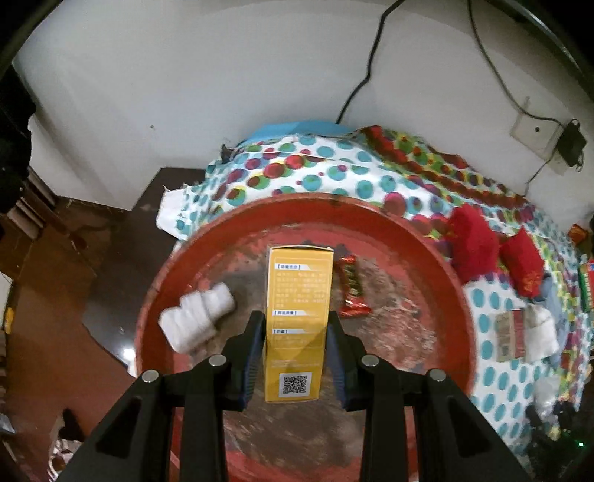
### the white rolled sock at (x=196, y=322) vs the red candy bar at (x=352, y=287), which is further away
A: the red candy bar
B: the white rolled sock
A

### Can the hand, opened 70 mm, get around the yellow box at (x=298, y=308)?
A: Yes
B: No
A

### Who's farther from the camera here, the yellow box at (x=298, y=308) or the round red tray at (x=438, y=259)?
A: the round red tray
B: the yellow box
A

